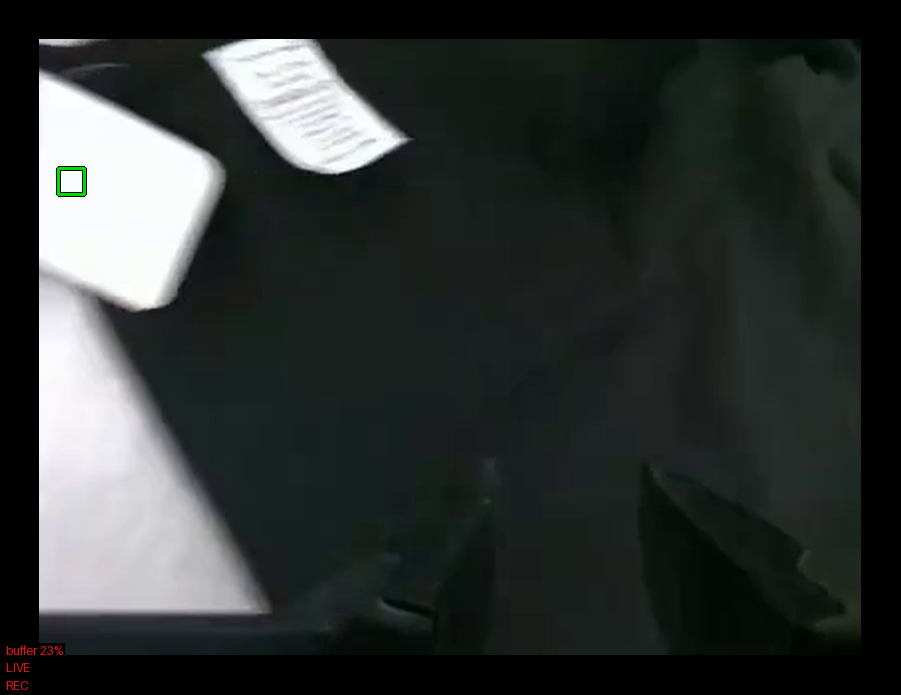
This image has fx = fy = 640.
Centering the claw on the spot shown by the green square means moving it 11cm to the left and 5cm up.
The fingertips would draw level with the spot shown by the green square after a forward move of 5cm.
